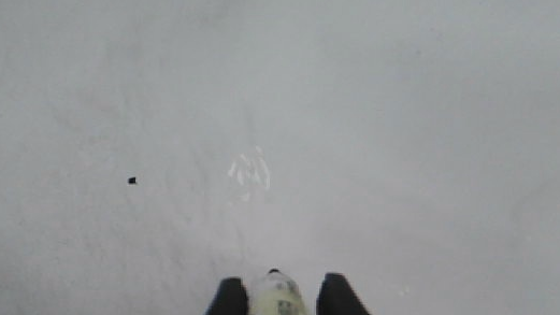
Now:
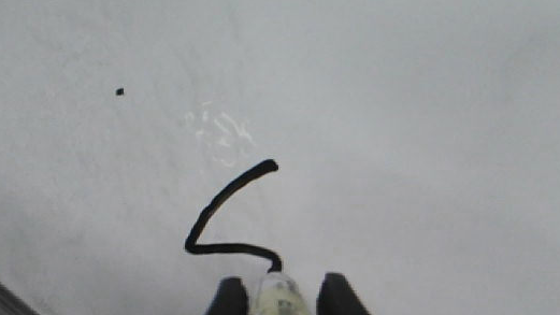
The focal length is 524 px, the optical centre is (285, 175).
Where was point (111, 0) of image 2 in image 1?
[132, 89]
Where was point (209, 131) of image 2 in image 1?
[216, 230]
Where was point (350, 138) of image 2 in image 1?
[359, 256]
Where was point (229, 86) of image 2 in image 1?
[240, 188]
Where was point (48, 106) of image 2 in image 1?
[60, 185]
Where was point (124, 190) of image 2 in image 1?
[126, 280]
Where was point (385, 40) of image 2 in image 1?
[399, 162]
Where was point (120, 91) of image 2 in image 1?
[133, 181]
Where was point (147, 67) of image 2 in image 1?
[161, 158]
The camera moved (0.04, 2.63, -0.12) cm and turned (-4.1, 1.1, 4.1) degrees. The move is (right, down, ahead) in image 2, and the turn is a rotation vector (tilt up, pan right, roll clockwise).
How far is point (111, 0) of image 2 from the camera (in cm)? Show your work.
Same point in image 1: (132, 89)
Lens distortion: small
With the camera's turn undone = (132, 89) rotated by (4.1, -1.1, -4.1) degrees = (112, 61)
Parallax in y = 61 − 0 = 61 px
Pixels from centre = 61 − 175 = -114 px
Depth = (focal length × move down − pixels from centre × move ahead) ÷ parallax = (524 × 2.63 − (-114) × (-0.12)) ÷ 61 = (1378.12 − 13.68) ÷ 61 = 1364.44 ÷ 61 = 22.4 cm
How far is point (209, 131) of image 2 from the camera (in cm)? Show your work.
Same point in image 1: (216, 230)
Lens distortion: small
With the camera's turn undone = (216, 230) rotated by (4.1, -1.1, -4.1) degrees = (209, 198)
Parallax in y = 198 − 131 = 67 px
Pixels from centre = 198 − 175 = 23 px
Depth = (focal length × move down − pixels from centre × move ahead) ÷ parallax = (524 × 2.63 − 23 × (-0.12)) ÷ 67 = (1378.12 − (-2.76)) ÷ 67 = 1380.88 ÷ 67 = 20.6 cm
